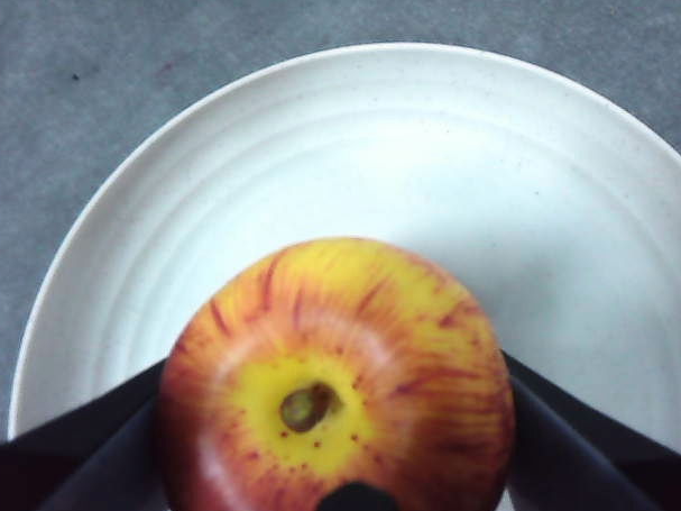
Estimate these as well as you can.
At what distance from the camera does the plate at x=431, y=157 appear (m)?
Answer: about 0.169 metres
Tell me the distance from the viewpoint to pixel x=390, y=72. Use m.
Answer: about 0.158 metres
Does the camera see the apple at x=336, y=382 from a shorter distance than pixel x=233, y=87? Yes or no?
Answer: yes
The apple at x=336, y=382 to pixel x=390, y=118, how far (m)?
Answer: about 0.107 metres
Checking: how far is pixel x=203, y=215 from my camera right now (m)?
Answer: about 0.166 metres
